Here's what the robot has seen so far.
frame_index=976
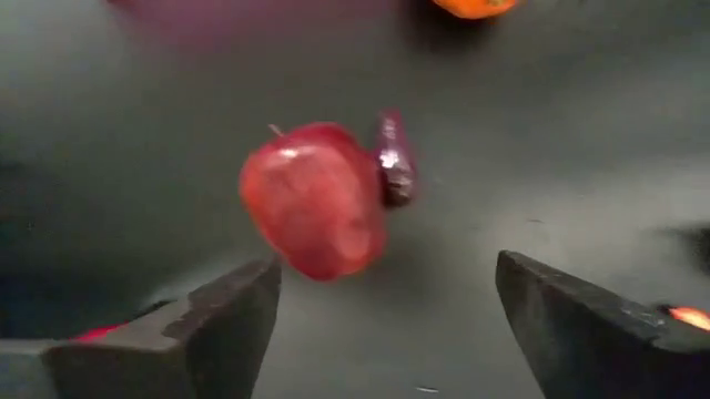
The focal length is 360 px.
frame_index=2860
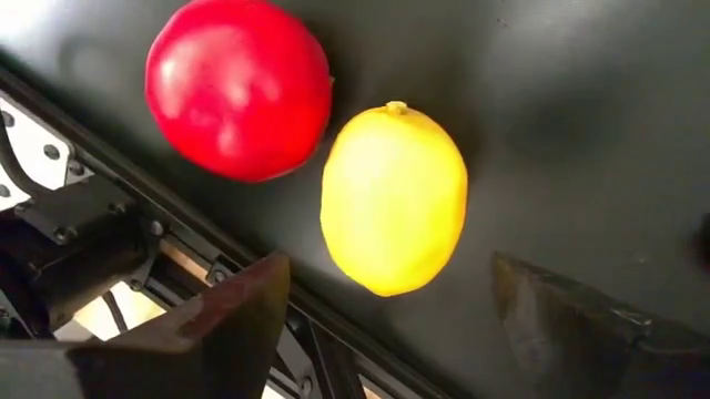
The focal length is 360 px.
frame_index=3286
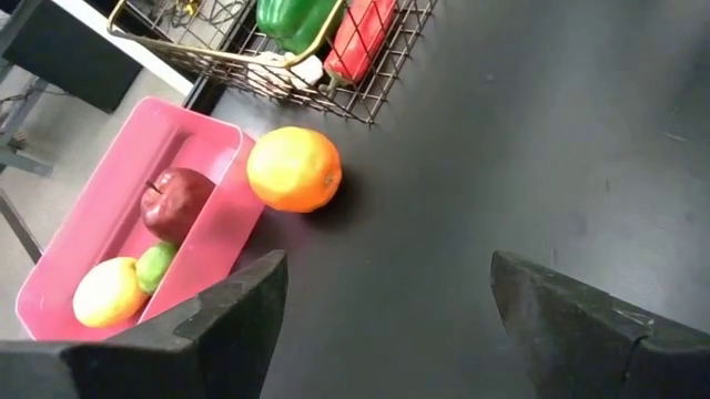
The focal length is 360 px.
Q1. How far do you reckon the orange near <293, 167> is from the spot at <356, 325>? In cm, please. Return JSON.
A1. {"result_cm": 12.9}

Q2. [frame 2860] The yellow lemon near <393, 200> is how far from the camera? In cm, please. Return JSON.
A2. {"result_cm": 12.3}

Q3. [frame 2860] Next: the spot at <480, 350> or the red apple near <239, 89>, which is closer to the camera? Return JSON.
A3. {"result": "red apple near <239, 89>"}

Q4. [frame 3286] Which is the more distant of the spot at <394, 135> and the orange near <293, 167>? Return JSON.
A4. {"result": "spot at <394, 135>"}

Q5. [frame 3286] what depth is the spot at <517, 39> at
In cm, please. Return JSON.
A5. {"result_cm": 30.0}

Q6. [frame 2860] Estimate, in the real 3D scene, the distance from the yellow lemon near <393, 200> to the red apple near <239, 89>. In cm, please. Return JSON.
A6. {"result_cm": 6.4}

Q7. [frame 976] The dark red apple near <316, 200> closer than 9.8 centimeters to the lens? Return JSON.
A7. {"result": false}

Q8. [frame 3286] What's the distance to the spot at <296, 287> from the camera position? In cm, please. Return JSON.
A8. {"result_cm": 30.7}

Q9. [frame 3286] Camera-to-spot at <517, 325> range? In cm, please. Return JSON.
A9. {"result_cm": 9.1}

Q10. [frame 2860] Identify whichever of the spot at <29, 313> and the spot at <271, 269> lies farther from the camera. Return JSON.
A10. {"result": "spot at <29, 313>"}

